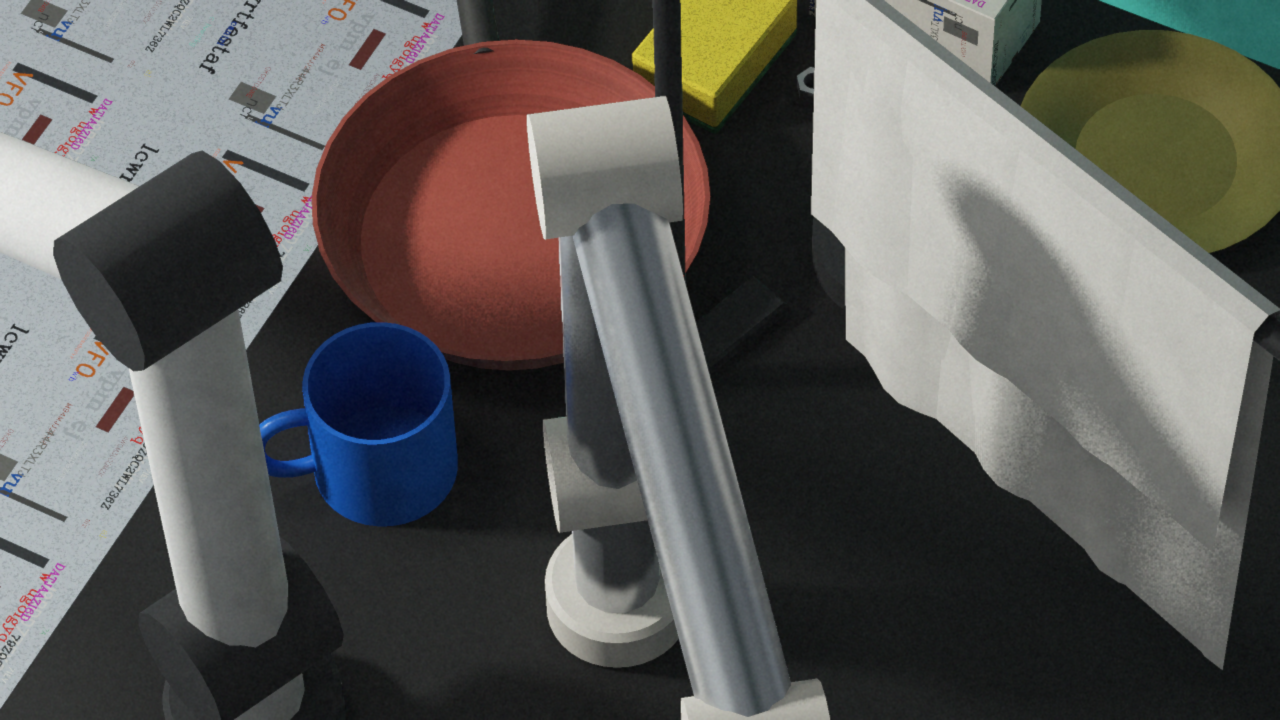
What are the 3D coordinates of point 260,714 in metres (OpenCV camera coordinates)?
(-0.210, 0.197, 2.564)

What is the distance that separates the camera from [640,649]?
2627 millimetres

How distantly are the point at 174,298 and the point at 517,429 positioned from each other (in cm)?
53.2

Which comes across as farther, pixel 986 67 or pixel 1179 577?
pixel 986 67

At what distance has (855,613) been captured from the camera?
2.662m

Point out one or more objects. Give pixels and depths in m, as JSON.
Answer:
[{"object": "pan", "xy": [466, 193], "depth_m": 2.833}]

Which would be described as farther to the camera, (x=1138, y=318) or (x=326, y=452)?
(x=326, y=452)

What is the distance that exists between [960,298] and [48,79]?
1476mm

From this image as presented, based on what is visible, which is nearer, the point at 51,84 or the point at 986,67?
the point at 986,67

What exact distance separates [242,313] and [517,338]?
2.731ft

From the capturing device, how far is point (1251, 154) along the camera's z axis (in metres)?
2.833

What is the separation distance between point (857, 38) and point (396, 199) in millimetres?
588

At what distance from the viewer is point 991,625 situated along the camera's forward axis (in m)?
2.656

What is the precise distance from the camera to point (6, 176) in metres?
2.374

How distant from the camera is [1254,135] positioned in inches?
111.78

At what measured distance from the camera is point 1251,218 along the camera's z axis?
2.795 metres

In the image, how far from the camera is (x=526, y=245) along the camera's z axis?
2.809 meters

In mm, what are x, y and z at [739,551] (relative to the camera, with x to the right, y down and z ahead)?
(49, 94, 2262)
